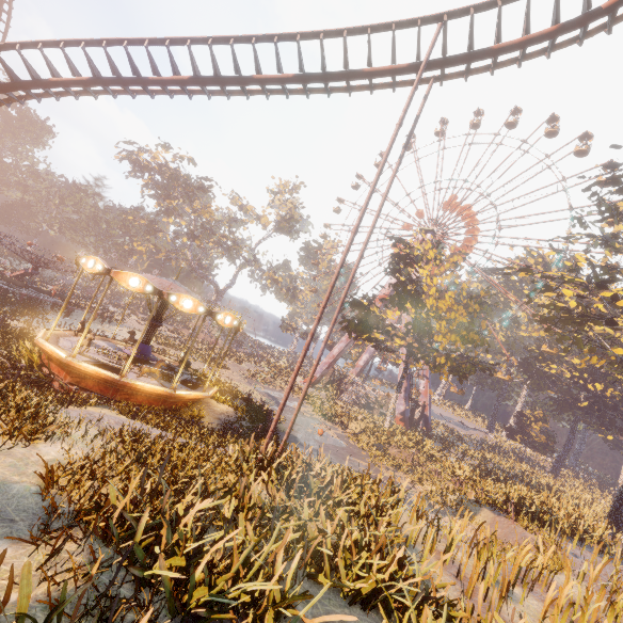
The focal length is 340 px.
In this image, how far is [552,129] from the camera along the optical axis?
1734 inches

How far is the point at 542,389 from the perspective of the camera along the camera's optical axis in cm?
5765

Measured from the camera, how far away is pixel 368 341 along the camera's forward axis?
32972 millimetres

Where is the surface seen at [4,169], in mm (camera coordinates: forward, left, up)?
(67931, 59281, 27542)

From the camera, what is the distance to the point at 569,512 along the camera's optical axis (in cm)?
1923

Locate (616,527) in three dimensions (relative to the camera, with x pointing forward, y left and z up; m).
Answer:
(22.16, -20.34, -14.42)

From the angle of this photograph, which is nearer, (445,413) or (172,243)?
(445,413)

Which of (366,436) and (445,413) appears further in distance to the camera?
(445,413)

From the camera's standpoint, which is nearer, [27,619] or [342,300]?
[27,619]

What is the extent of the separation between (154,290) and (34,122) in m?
81.6

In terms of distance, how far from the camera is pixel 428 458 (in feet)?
87.4

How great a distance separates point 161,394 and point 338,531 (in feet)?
29.9

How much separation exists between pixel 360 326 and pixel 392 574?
82.5ft

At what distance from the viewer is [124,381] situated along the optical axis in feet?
42.2

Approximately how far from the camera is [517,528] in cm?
1582

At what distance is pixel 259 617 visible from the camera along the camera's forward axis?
480cm

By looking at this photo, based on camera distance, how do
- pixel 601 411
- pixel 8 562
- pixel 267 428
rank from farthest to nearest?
pixel 601 411, pixel 267 428, pixel 8 562

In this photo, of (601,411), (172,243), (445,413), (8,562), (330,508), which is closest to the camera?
(8,562)

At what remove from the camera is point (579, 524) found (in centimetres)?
1915

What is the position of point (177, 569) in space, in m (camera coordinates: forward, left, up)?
(4.79, 1.85, -3.58)

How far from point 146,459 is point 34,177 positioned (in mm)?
84547

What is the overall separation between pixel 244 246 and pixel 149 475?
5873cm

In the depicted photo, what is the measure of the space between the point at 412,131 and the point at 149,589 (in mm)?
15114
